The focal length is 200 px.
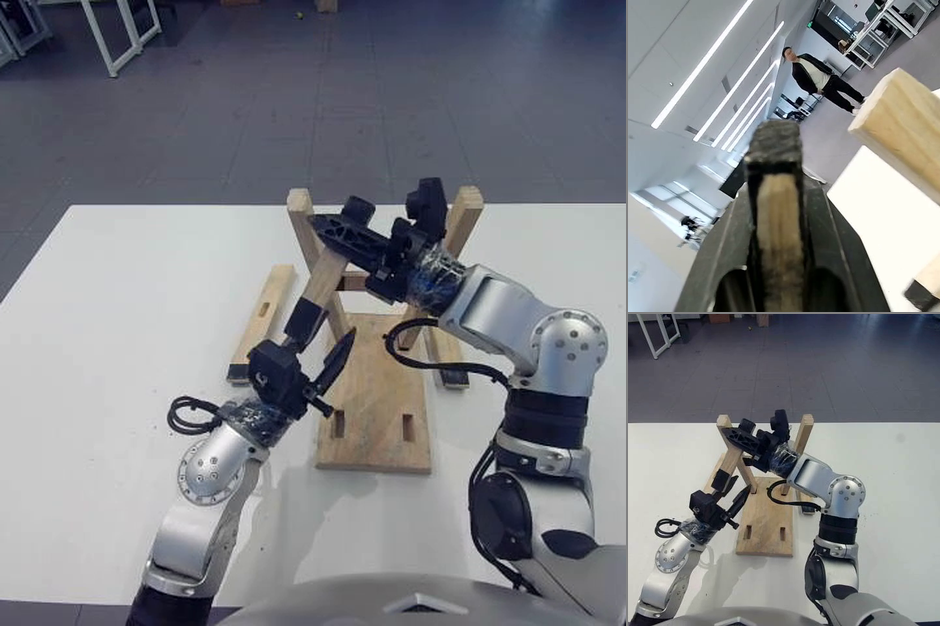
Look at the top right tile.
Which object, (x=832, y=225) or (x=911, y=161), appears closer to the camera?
(x=832, y=225)

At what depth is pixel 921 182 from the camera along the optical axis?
106mm

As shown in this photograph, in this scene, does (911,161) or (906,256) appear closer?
(911,161)

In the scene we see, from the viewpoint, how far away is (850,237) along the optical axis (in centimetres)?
6.2

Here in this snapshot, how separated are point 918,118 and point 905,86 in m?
0.018

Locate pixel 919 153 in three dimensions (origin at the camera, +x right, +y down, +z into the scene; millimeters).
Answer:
(70, -1, 102)

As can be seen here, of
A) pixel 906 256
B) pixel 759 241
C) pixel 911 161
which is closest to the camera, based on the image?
pixel 759 241

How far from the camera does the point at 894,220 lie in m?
0.352

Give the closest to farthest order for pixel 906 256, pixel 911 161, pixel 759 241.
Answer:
pixel 759 241 < pixel 911 161 < pixel 906 256

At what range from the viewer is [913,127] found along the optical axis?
0.336ft

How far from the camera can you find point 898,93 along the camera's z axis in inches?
4.03

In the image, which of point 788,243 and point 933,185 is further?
point 933,185

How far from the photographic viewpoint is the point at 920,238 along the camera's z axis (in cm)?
28.8

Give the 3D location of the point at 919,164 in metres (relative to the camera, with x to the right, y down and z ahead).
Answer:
(0.070, 0.005, 0.102)

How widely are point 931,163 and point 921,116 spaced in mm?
25

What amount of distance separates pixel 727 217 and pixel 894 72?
4.15 inches

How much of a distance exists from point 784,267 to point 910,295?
0.264 metres

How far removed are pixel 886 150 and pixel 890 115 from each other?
0.018m

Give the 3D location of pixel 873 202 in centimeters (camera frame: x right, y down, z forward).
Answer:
(20.1, 10.5, 43.5)

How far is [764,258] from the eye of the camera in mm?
58

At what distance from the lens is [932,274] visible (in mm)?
222

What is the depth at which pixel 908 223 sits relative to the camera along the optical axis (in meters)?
0.324
